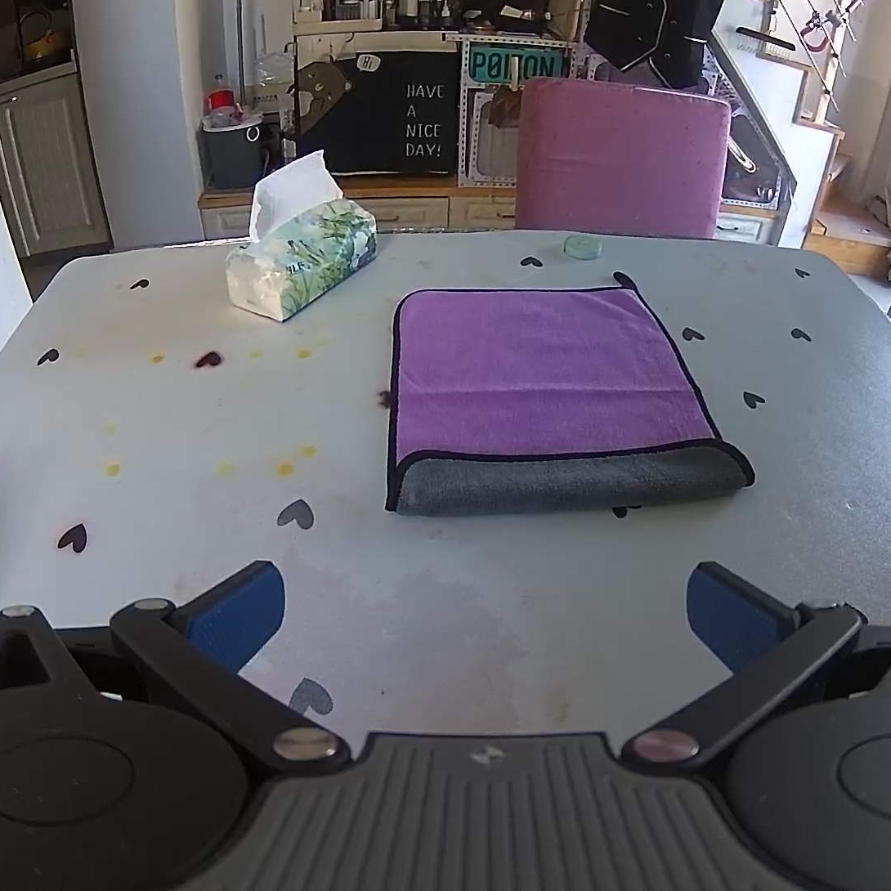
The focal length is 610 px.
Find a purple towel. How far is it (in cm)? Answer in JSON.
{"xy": [537, 377], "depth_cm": 58.0}
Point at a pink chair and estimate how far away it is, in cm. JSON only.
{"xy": [623, 156], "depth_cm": 190.9}
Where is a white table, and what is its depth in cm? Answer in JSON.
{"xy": [161, 418], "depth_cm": 51.1}
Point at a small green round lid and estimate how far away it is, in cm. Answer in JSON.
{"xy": [582, 246], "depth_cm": 80.4}
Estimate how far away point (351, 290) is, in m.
0.686
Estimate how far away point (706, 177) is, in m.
2.003
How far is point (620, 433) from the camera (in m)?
0.529
